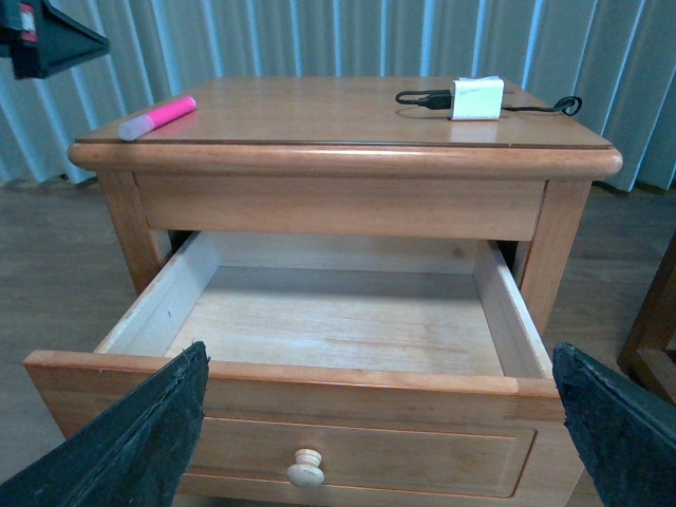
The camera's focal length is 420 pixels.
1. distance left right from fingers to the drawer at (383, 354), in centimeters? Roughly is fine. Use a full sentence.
With respect to the gripper tips, the lateral displacement of the drawer at (383, 354) is 3 cm right.
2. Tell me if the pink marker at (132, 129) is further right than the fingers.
No.
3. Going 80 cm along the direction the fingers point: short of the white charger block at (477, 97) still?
No.
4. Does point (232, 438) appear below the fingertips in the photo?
Yes.
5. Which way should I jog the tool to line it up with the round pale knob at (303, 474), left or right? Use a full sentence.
The round pale knob at (303, 474) lies to the gripper's left.
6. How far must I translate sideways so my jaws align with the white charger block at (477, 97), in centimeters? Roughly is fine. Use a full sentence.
Seen from the wrist camera, the white charger block at (477, 97) is offset from the fingertips by 13 cm right.
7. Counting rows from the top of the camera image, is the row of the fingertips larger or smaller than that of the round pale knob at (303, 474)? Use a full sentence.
The row number is smaller for the fingertips.
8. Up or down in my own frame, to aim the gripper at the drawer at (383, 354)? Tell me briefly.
It's down.
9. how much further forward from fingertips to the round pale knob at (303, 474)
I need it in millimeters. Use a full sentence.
Depth-wise, along the approach, the round pale knob at (303, 474) lies in front of the fingers by 88 mm.
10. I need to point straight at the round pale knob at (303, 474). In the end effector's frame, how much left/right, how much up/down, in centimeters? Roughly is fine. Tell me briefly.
Go 3 cm left and 19 cm down.
